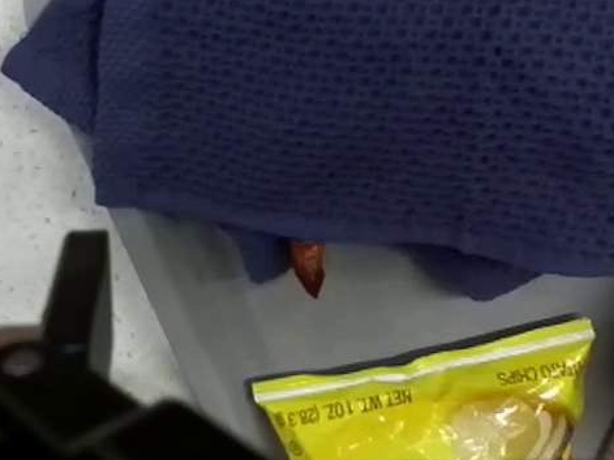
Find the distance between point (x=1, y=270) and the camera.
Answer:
~37.3 cm.
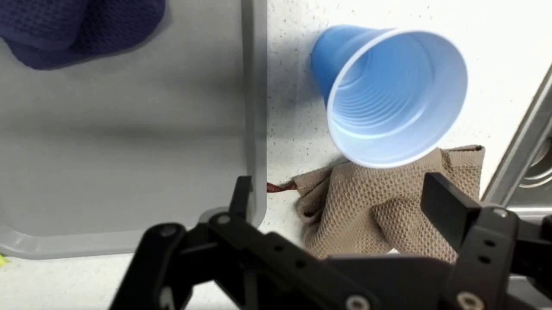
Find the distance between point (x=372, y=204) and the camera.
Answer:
~33.0 cm.
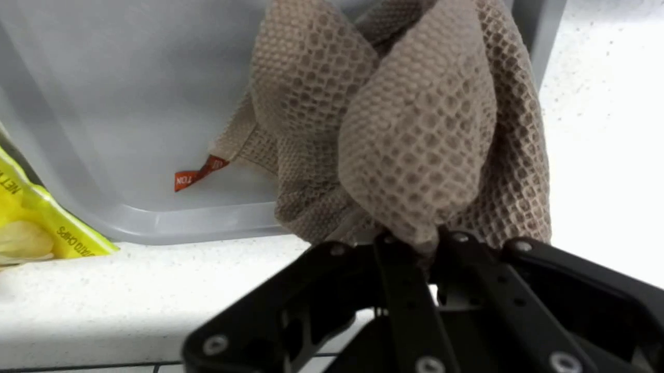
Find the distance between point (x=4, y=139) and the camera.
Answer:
~23.2 cm.
